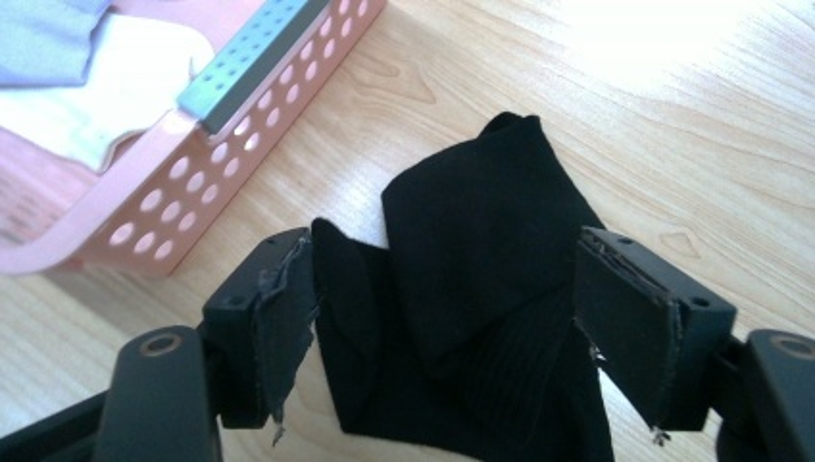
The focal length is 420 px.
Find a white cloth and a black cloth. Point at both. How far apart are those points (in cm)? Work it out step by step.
White cloth: at (75, 120), depth: about 20.6 cm
Black cloth: at (431, 387), depth: about 18.4 cm
Offset in the image plane: about 21.5 cm
Depth offset = 20.6 - 18.4 = 2.2 cm
Total distance = sqrt(offset in the image plane^2 + depth offset^2) = sqrt(21.5^2 + 2.2^2) = 21.6 cm
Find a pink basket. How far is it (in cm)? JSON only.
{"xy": [85, 210], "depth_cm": 11.8}
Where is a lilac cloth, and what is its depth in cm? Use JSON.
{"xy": [47, 25], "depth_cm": 21.2}
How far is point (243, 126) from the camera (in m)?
0.178
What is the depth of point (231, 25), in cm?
22.7
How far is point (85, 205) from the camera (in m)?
0.118
